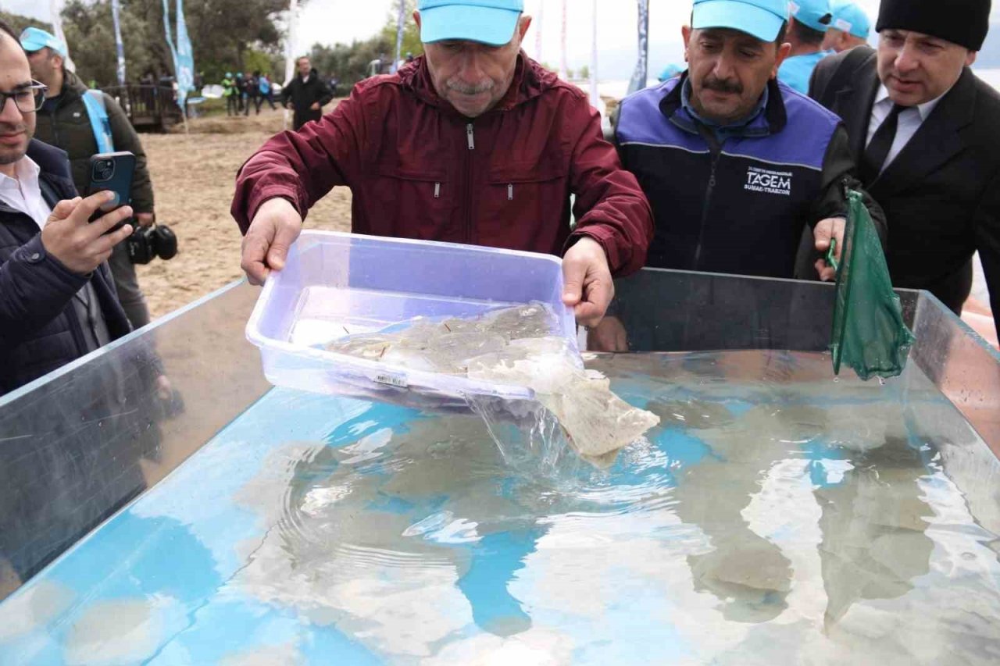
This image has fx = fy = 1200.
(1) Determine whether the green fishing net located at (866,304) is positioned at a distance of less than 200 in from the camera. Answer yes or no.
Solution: yes
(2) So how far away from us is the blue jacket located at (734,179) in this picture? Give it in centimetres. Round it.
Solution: The blue jacket located at (734,179) sits about 246 cm away.
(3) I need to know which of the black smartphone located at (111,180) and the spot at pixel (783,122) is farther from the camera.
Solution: The spot at pixel (783,122) is further.
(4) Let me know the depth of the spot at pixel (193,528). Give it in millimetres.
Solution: Its depth is about 1907 mm.
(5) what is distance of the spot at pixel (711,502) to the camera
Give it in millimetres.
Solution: The spot at pixel (711,502) sits about 1981 mm away.
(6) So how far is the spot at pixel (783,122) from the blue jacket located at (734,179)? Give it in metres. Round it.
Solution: 0.15 m
